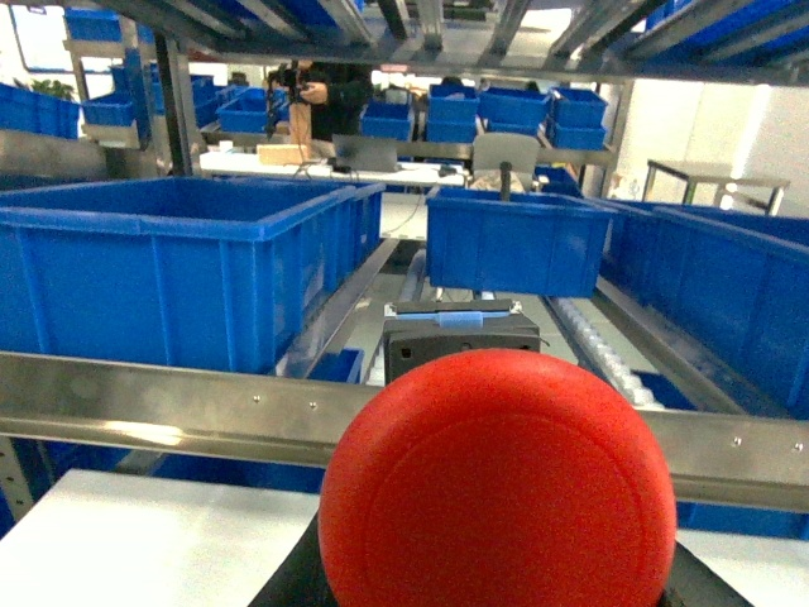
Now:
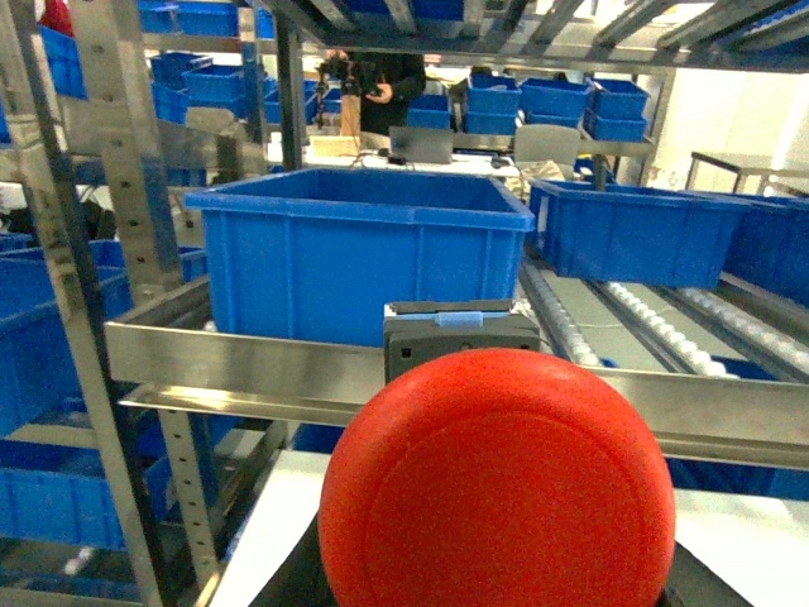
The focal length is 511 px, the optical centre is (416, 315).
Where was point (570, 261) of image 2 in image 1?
[442, 270]
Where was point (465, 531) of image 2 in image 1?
moved
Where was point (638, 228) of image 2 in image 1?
[509, 236]
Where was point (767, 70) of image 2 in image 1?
[658, 75]
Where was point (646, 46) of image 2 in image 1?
[535, 51]
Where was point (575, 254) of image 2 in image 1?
[447, 263]
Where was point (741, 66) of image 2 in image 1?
[629, 71]
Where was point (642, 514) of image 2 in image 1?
on the gripper
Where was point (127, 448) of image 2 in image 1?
out of view
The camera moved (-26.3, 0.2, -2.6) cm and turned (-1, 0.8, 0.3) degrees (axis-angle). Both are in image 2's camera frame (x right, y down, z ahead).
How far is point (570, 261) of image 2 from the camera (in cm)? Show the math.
Match in image 1: (442, 270)
Lens distortion: small
Without the rotation = (442, 270) rotated by (1, -0.8, -0.3) degrees = (435, 261)
Disparity in x = 435 - 570 = -135 px
Pixels from centre = 435 - 416 = 19 px
Depth = (focal length · move right - pixels from centre · move ahead) / disparity = (511 · (-26.3) - 19 · (-2.6)) / (-135) = (-13439.3 - (-49.4)) / (-135) = -13389.9 / (-135) = 99.2 cm
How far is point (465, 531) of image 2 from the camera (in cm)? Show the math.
Match in image 1: it moved, so can't triangulate
Depth by eye ≈ 6.5 cm
